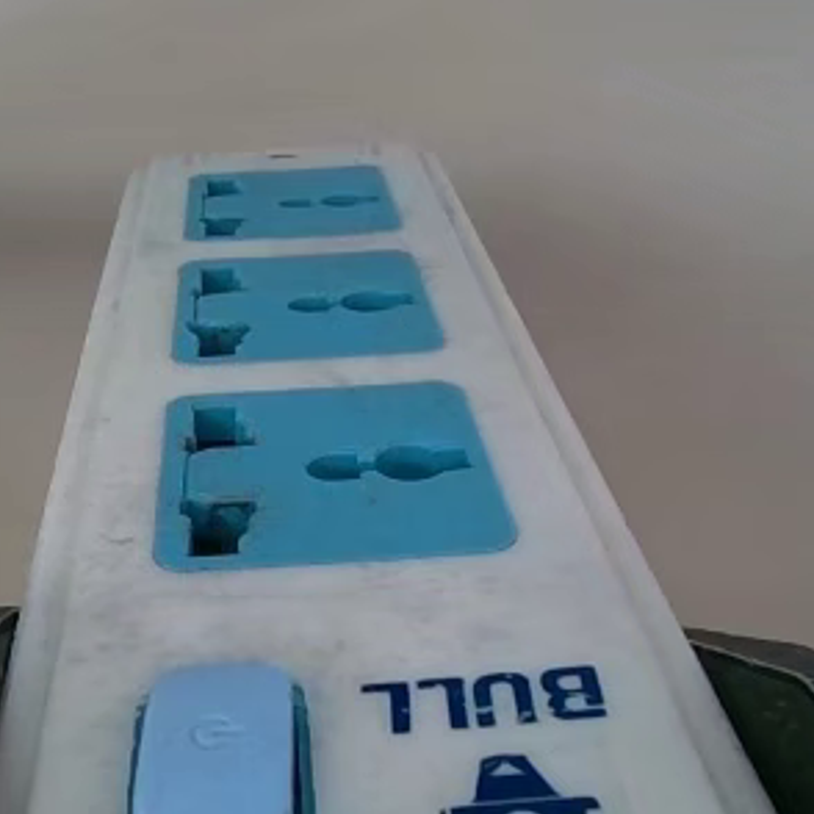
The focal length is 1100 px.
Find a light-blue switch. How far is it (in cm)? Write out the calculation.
Position in the image: (214, 787)
Opposite edges: (134, 775), (294, 775)
Span in pixels = 294 - 134 = 160 px
Physical span: about 1.1 cm
Depth = focal length * physical span / span in pixels = 1100 * 1.1 / 160 = 7.6 cm
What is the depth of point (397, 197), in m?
0.172
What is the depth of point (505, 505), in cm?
10.1
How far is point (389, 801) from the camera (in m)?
0.073
